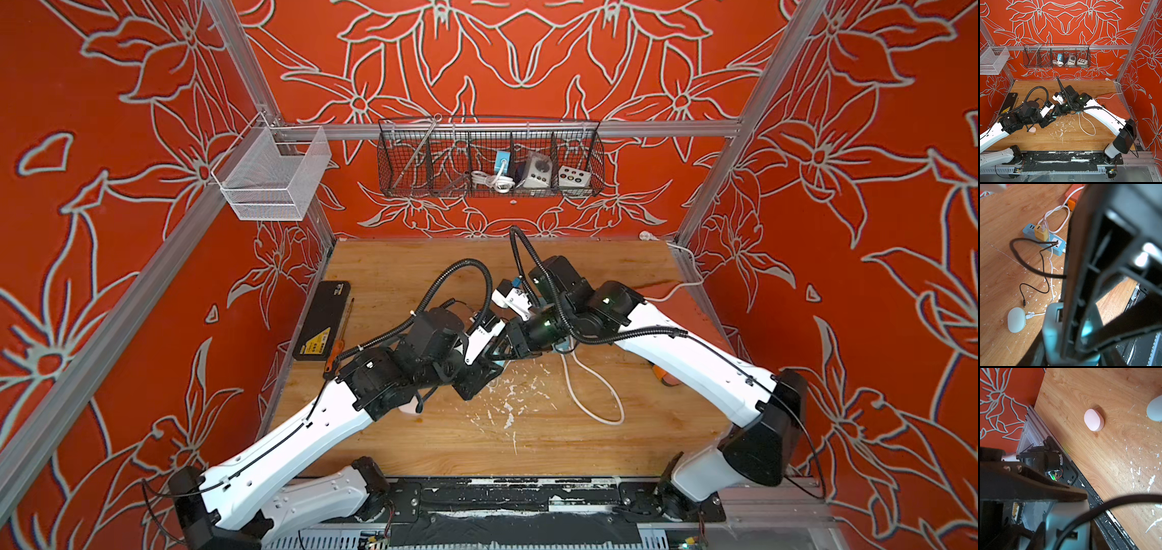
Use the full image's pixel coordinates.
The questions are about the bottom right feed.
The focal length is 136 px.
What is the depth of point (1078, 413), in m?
0.422
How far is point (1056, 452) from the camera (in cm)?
46.5
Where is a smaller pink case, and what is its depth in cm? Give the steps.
Position in the image: (1094, 419)
Edges: (1086, 411), (1100, 429)
Size in the image = √((1100 - 1086)² + (429 - 411)²) = 23 px
Actual size ≈ 6.3 cm
Depth = focal length × actual size / size in the image = 136 × 6.3 / 23 = 37.3 cm
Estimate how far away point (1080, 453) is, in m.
0.416
